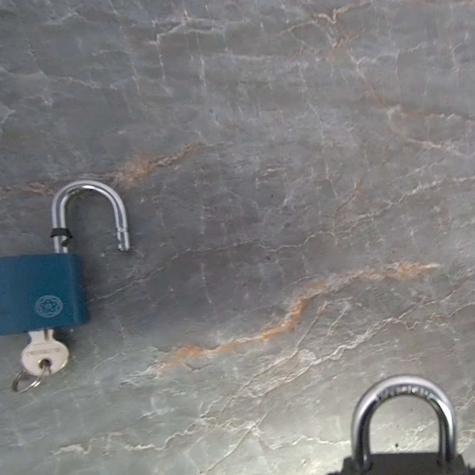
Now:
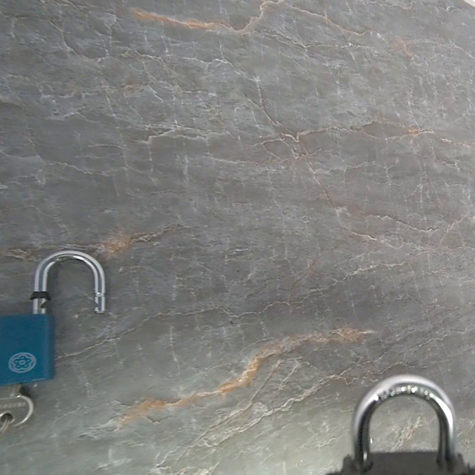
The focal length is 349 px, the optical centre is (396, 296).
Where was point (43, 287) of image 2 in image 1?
[61, 223]
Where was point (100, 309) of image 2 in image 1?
[124, 246]
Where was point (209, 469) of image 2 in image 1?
[256, 421]
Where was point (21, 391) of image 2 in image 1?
[55, 336]
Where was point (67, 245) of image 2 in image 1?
[84, 175]
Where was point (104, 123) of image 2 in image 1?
[105, 23]
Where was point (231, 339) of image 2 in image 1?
[269, 278]
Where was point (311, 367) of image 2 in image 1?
[364, 310]
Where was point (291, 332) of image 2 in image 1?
[337, 268]
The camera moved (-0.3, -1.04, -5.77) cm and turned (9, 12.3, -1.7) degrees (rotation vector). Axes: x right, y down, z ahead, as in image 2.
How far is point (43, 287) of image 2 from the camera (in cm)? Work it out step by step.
In image 1: (61, 223)
Lens distortion: small
Without the rotation = (61, 223) rotated by (-9, -12.3, 1.7) degrees = (-108, 253)
Parallax in x = -108 − 43 = -151 px
Pixels from centre = -108 − 396 = -504 px
Depth = (focal length × move right − pixels from centre × move ahead) ÷ parallax = (349 × (-0.3) − (-504) × (-5.77)) ÷ (-151) = (-104.7 − 2908.08) ÷ (-151) = -3012.78 ÷ (-151) = 20.0 cm
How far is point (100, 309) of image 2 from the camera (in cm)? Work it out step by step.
In image 1: (124, 246)
Lens distortion: small
Without the rotation = (124, 246) rotated by (-9, -12.3, 1.7) degrees = (-16, 285)
Parallax in x = -16 − 100 = -116 px
Pixels from centre = -16 − 396 = -412 px
Depth = (focal length × move right − pixels from centre × move ahead) ÷ parallax = (349 × (-0.3) − (-412) × (-5.77)) ÷ (-116) = (-104.7 − 2377.24) ÷ (-116) = -2481.94 ÷ (-116) = 21.4 cm
